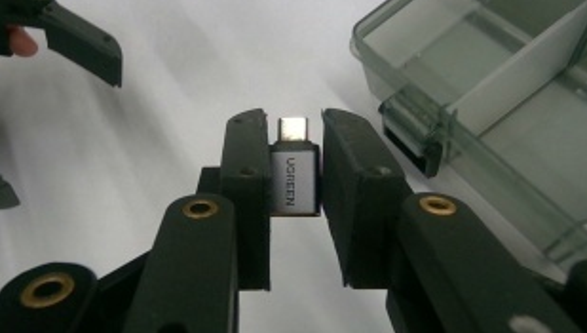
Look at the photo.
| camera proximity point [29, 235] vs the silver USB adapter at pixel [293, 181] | silver USB adapter at pixel [293, 181] |
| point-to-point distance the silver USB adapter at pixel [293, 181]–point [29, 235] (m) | 0.192 |
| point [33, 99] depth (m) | 0.261 |
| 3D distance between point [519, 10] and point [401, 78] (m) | 0.070 |
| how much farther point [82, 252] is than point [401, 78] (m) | 0.059 |
